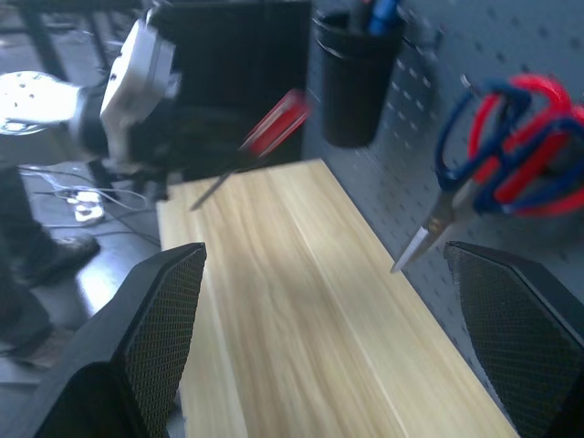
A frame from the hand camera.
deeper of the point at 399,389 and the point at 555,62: The point at 399,389
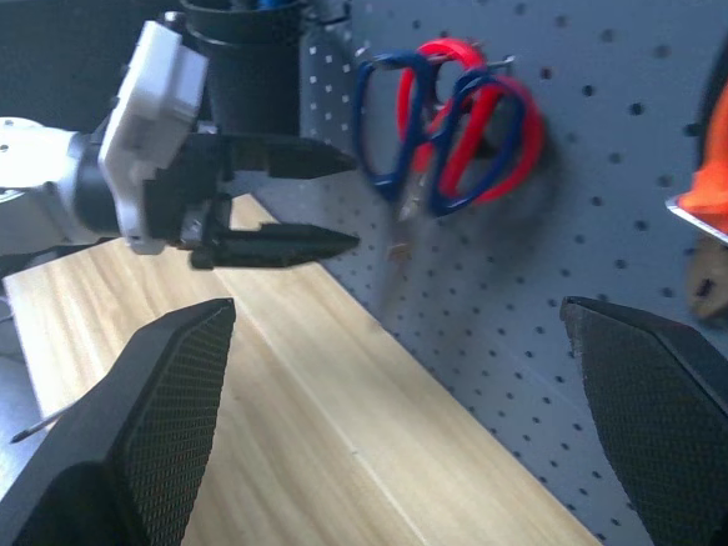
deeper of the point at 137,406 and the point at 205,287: The point at 205,287
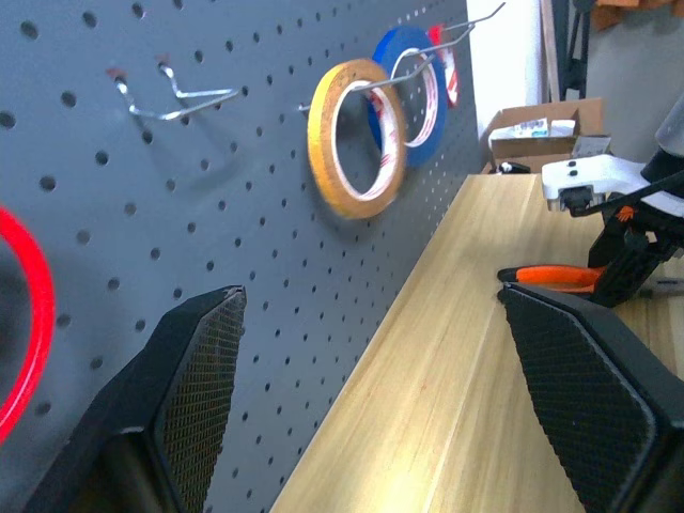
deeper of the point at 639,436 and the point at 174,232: The point at 174,232
